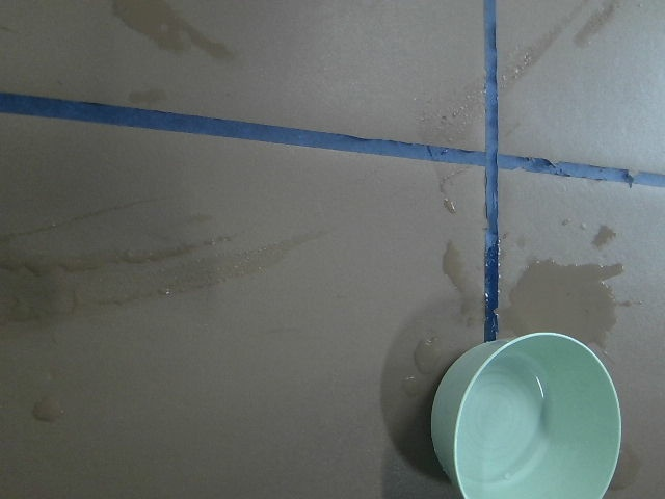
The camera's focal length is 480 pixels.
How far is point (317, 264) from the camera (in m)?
0.284
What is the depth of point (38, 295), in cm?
23.6
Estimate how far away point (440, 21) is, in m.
0.319
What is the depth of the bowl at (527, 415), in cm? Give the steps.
Real span ≈ 11.8 cm
Edges: (432, 415), (619, 415)
Span in the image = 619 − 432 = 187 px
Distance = focal length × real span ÷ span in the image = 480 × 11.8 ÷ 187 = 30.3 cm
